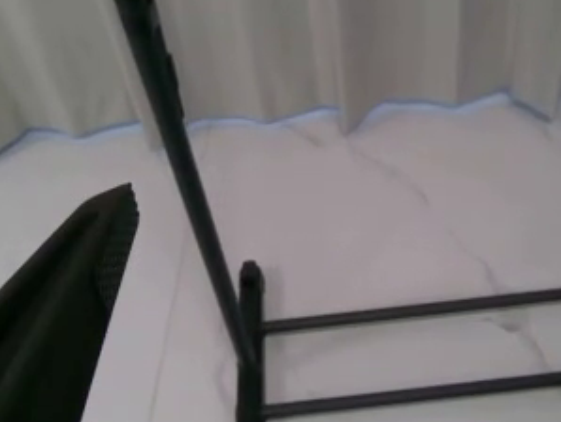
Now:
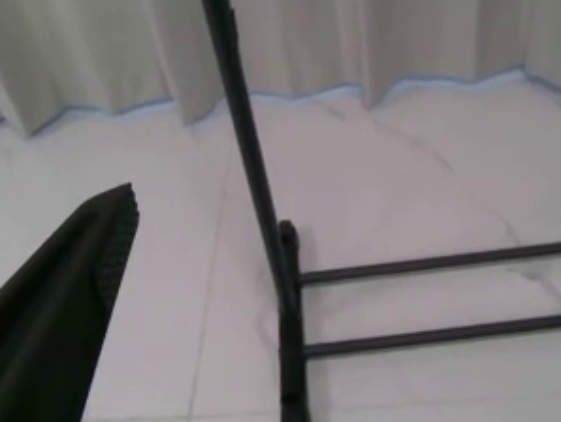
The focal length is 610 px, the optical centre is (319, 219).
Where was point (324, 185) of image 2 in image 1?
[295, 220]
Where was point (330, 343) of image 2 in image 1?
[292, 403]
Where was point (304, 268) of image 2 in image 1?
[267, 315]
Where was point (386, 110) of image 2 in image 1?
[364, 136]
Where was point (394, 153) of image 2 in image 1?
[370, 185]
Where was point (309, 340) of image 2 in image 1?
[270, 398]
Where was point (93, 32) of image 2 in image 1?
[53, 52]
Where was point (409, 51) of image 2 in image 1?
[388, 75]
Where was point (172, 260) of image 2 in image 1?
[129, 303]
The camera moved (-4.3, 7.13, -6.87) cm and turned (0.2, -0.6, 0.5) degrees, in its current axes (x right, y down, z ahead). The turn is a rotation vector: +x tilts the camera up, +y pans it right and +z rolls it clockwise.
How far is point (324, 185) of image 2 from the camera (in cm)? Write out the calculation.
Match in image 1: (295, 220)
Lens distortion: small
Without the rotation = (295, 220) rotated by (-0.2, 0.6, -0.5) degrees = (301, 222)
Shift in y = 222 - 185 = 37 px
Pixels from centre = 222 - 219 = 3 px
Depth = (focal length × move down - pixels from centre × move ahead) / shift = (610 × 7.13 - 3 × (-6.87)) / 37 = (4349.3 - (-20.61)) / 37 = 4369.91 / 37 = 118.1 cm
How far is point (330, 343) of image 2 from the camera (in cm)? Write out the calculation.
Match in image 1: (292, 403)
Lens distortion: small
Without the rotation = (292, 403) rotated by (-0.2, 0.6, -0.5) degrees = (300, 405)
Shift in y = 405 - 343 = 62 px
Pixels from centre = 405 - 219 = 186 px
Depth = (focal length × move down - pixels from centre × move ahead) / shift = (610 × 7.13 - 186 × (-6.87)) / 62 = (4349.3 - (-1277.82)) / 62 = 5627.12 / 62 = 90.8 cm
